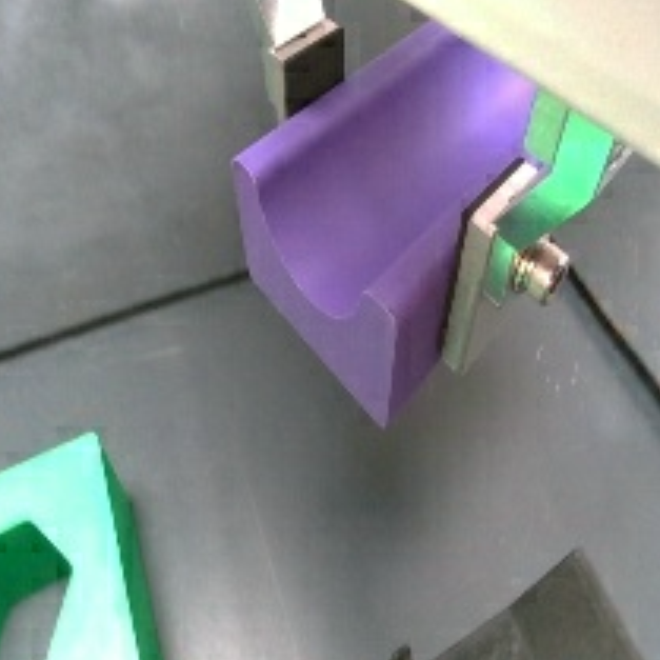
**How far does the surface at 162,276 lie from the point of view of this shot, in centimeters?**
It's 31.5 cm away.

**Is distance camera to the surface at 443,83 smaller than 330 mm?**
Yes

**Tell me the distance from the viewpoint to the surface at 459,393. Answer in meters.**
The camera is 0.300 m from the surface at 459,393.

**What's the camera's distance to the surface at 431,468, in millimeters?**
Roughly 275 mm.

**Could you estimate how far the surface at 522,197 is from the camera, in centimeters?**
Roughly 10.7 cm from the viewpoint.

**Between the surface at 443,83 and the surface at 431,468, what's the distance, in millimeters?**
Approximately 160 mm.

